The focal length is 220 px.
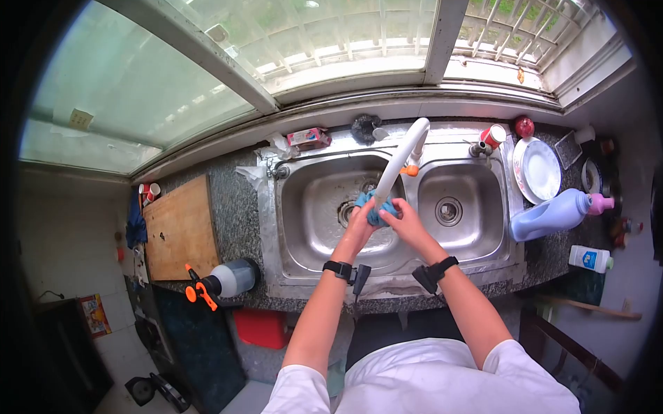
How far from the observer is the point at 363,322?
80.0 cm

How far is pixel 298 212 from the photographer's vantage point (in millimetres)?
807

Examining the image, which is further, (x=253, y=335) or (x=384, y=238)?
(x=253, y=335)

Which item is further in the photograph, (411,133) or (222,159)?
(222,159)

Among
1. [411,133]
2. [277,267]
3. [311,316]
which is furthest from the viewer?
[277,267]

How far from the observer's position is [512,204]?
0.492 metres

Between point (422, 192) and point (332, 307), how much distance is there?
20.46 inches

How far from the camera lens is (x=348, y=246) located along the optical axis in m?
0.458

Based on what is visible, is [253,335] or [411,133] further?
[253,335]

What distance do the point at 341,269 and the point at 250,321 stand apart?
893 mm

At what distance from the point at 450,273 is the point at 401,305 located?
0.269m

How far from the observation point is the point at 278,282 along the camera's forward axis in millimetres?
664

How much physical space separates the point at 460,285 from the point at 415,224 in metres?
0.168

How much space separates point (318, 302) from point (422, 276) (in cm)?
23.0

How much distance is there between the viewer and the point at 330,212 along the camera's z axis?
82.3 centimetres

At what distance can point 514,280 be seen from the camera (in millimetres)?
480

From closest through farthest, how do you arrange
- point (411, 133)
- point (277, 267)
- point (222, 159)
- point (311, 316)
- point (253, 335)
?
1. point (411, 133)
2. point (311, 316)
3. point (277, 267)
4. point (222, 159)
5. point (253, 335)

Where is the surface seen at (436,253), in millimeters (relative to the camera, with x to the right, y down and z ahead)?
(215, 96, 395)

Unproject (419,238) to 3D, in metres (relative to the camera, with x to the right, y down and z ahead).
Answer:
(0.189, 0.066, 0.430)

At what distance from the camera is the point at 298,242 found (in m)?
0.765

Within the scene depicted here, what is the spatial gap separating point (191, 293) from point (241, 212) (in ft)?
1.136

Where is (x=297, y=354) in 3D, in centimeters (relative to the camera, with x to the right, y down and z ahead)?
(-6.5, 26.0, 31.2)

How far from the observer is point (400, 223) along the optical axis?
462mm
